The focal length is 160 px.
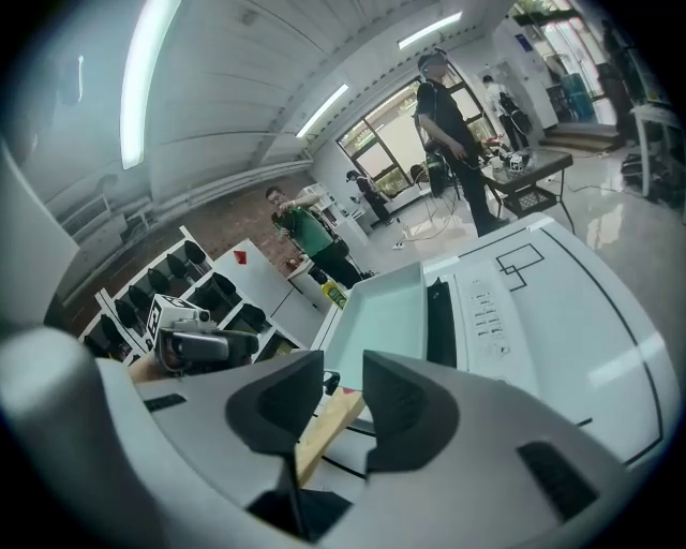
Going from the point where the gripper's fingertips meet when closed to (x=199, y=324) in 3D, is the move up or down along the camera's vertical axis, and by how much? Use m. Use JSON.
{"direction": "down", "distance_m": 0.027}

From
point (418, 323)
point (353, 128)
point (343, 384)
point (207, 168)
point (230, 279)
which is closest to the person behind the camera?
point (343, 384)

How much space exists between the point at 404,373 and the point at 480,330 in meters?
0.170

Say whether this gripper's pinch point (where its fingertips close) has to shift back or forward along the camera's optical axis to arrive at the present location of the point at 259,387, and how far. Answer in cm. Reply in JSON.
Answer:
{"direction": "back", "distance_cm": 4.3}

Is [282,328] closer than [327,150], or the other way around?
[282,328]

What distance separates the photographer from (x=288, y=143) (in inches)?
109.74

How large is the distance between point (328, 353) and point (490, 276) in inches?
11.26

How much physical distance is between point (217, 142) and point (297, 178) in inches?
93.47

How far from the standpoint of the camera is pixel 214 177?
78.97 inches

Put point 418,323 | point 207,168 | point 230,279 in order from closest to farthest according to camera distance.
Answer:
point 418,323 < point 230,279 < point 207,168

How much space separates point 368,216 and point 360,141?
6.072 feet

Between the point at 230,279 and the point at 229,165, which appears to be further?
the point at 229,165

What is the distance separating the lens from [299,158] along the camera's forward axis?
3601mm

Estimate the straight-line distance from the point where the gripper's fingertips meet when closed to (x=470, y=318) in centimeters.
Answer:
19.1

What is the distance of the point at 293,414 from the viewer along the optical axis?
68 mm

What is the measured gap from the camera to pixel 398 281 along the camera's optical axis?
28.9 cm

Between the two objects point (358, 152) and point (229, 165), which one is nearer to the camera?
point (229, 165)

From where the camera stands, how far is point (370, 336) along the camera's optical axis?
0.260 m

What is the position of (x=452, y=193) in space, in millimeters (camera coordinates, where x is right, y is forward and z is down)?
(2039, 2571, -1504)

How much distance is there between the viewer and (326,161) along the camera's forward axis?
11.853 ft

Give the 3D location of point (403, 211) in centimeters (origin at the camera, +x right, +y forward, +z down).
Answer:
(134.3, 349.1, -140.7)

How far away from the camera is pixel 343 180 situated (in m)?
3.786

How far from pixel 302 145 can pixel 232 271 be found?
3.564m

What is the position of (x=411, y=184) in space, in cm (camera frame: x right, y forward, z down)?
(157.0, 344.6, -209.7)

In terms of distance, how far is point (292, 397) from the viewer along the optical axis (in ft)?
0.229

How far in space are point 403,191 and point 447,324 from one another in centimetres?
396.2

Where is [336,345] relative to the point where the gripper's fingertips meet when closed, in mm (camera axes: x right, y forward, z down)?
(-9, 158, 72)
